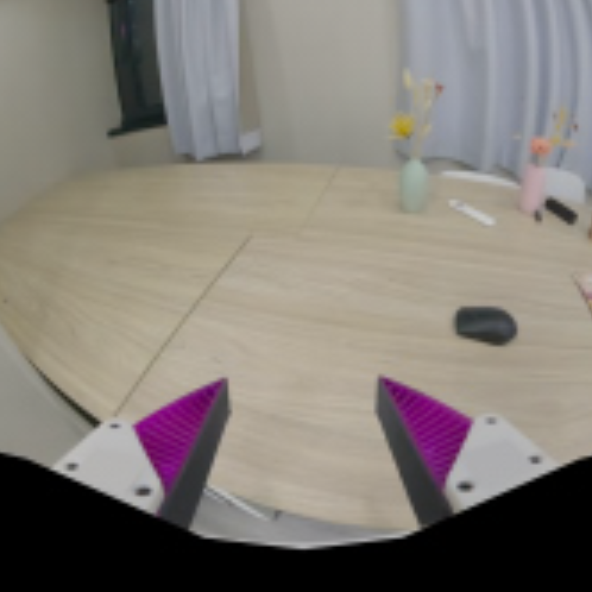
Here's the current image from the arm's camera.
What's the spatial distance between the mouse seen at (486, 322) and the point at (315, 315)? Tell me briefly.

Straight line: 0.267m.

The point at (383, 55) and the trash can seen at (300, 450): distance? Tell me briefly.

I can't spot any trash can.

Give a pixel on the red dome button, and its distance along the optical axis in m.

I can't see the red dome button here.

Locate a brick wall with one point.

I can't find the brick wall in this picture.

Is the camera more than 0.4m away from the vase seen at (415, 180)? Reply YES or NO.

YES

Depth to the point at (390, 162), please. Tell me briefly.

1.322m or so.

